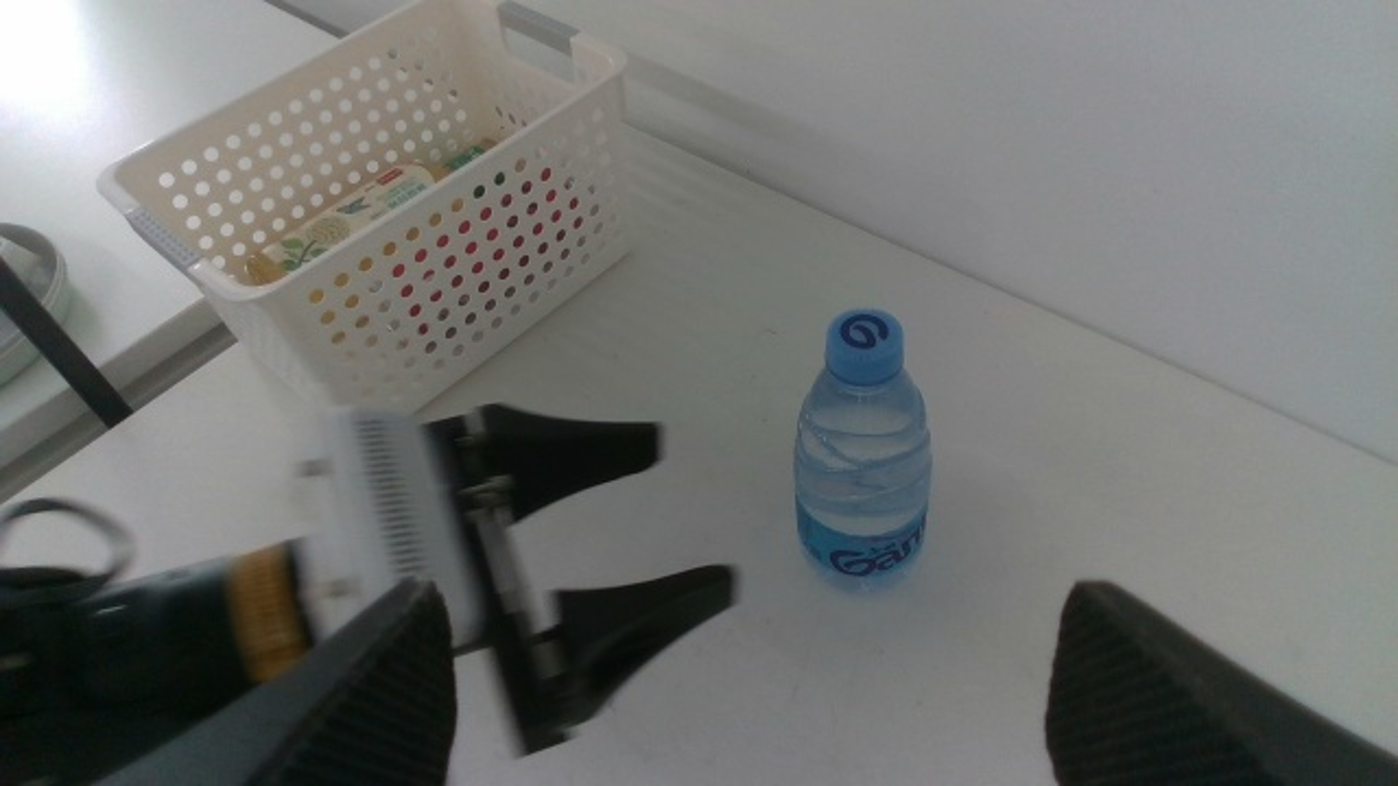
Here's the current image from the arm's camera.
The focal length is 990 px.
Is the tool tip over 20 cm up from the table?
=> yes
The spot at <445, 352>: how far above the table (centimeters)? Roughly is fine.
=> It's 4 cm up.
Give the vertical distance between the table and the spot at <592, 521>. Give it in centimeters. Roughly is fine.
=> It's 0 cm up.
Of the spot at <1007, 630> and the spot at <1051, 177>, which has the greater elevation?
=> The spot at <1051, 177> is higher.
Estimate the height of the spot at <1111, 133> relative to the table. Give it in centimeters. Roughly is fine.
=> Its height is 14 cm.
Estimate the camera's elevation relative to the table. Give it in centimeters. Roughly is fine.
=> It's 48 cm up.
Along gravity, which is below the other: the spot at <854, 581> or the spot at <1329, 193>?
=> It's the spot at <854, 581>.
